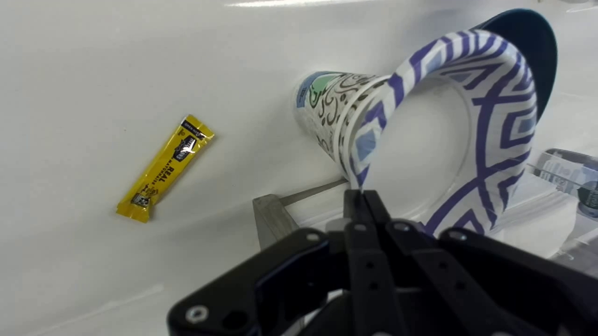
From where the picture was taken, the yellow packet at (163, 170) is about 31 centimetres away.
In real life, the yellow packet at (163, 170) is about 11 centimetres long.
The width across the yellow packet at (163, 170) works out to 3 centimetres.
